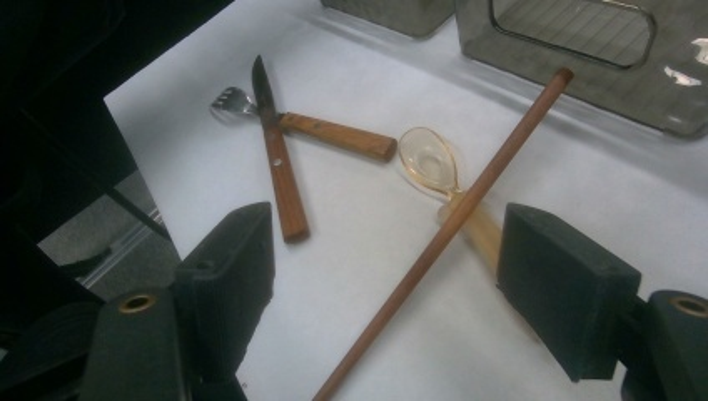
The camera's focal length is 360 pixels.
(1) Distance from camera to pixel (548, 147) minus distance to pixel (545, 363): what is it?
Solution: The gap is 5.0 centimeters.
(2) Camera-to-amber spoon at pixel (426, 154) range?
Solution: Estimated at 22.4 centimeters.
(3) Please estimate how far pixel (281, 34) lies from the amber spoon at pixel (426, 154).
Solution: Close to 22.8 centimeters.
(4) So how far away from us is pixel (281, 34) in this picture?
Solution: I'd estimate 36.3 centimeters.
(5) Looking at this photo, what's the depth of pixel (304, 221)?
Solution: Around 22.0 centimeters.
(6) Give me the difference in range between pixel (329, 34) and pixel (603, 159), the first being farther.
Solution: It's 14.9 centimeters farther away.
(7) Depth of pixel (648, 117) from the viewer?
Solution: Roughly 17.8 centimeters.
